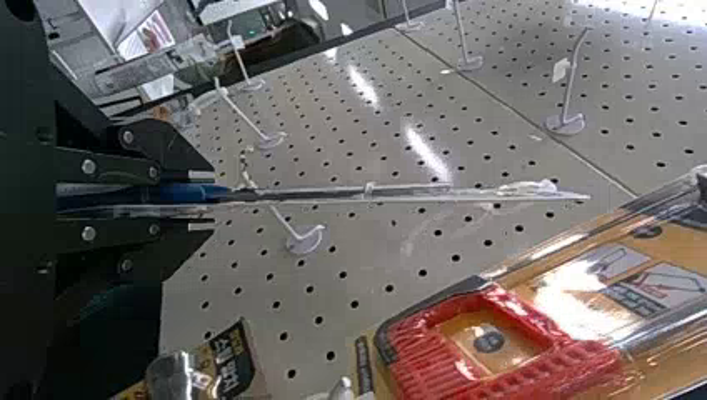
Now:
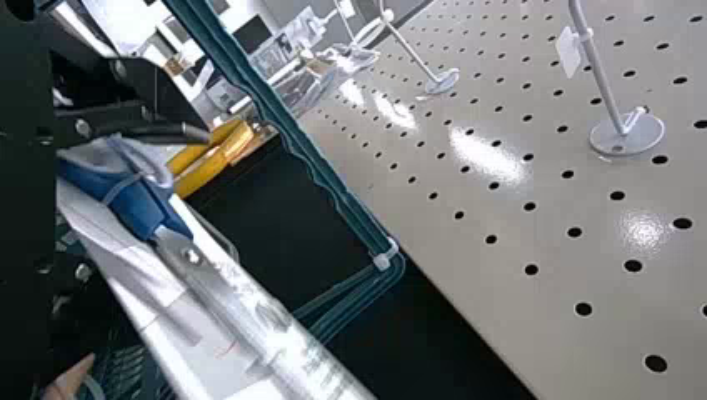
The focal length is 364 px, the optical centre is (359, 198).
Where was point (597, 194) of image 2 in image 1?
[264, 271]
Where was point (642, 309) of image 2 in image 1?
hidden
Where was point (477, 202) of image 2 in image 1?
[216, 250]
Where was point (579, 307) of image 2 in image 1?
[207, 333]
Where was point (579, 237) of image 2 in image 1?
[237, 294]
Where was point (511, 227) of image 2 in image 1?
[217, 274]
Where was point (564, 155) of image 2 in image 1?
[273, 238]
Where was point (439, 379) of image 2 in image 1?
[134, 351]
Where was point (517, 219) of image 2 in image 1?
[224, 270]
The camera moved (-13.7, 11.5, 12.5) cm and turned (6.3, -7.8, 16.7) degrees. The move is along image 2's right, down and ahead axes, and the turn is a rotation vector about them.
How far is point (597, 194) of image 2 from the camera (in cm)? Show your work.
Match in image 1: (264, 271)
Lens distortion: small
With the camera's turn undone = (264, 271) rotated by (-6.3, 7.8, -16.7) degrees = (343, 329)
Shift in x = 343 - 597 = -254 px
Pixels from centre = 343 - 359 = -16 px
Depth = (focal length × move right - pixels from centre × move ahead) / shift = (364 × (-13.7) - (-16) × 12.5) / (-254) = (-4986.8 - (-200)) / (-254) = -4786.8 / (-254) = 18.8 cm
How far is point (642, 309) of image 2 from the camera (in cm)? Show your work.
Match in image 1: hidden, so can't triangulate
Estimated depth ≈ 14.3 cm
